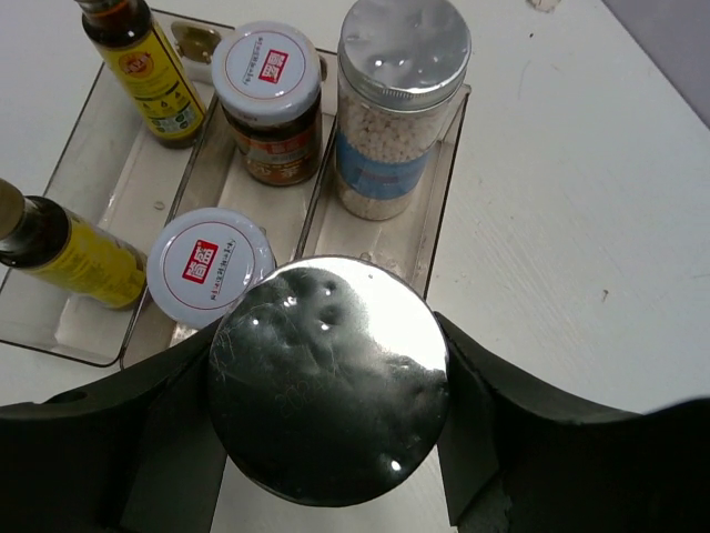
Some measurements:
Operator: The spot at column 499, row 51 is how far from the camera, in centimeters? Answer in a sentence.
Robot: In this image, the depth of the spot at column 499, row 51 is roughly 36.9 cm.
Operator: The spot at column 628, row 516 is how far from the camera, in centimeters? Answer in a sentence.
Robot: In this image, the depth of the spot at column 628, row 516 is roughly 4.6 cm.
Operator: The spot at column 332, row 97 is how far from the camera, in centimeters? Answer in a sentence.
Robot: In this image, the depth of the spot at column 332, row 97 is roughly 32.2 cm.
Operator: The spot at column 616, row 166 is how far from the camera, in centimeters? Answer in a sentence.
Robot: In this image, the depth of the spot at column 616, row 166 is roughly 34.9 cm.
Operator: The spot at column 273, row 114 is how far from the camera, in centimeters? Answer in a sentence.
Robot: In this image, the depth of the spot at column 273, row 114 is roughly 23.6 cm.
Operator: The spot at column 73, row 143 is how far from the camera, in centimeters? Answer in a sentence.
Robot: In this image, the depth of the spot at column 73, row 143 is roughly 30.8 cm.
